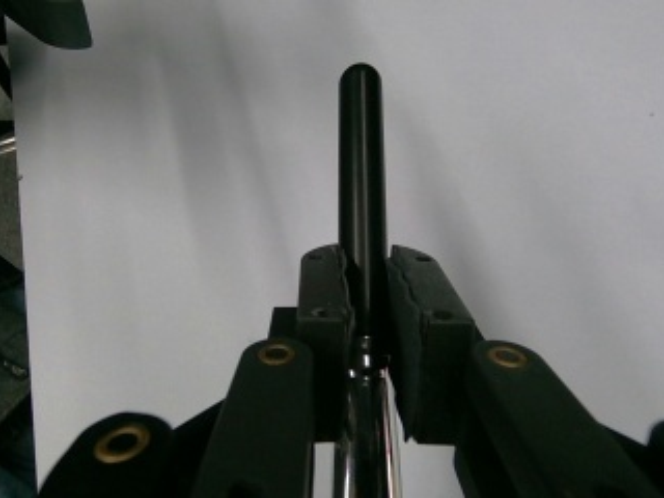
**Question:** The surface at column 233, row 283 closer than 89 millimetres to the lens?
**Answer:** No.

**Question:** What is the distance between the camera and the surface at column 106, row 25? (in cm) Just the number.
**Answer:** 27.4

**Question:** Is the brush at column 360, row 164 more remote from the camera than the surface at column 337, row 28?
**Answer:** No.

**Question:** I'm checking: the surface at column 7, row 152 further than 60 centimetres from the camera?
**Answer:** Yes.

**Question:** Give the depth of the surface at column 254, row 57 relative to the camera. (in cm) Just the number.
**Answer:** 25.0

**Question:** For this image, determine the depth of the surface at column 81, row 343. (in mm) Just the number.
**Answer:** 199

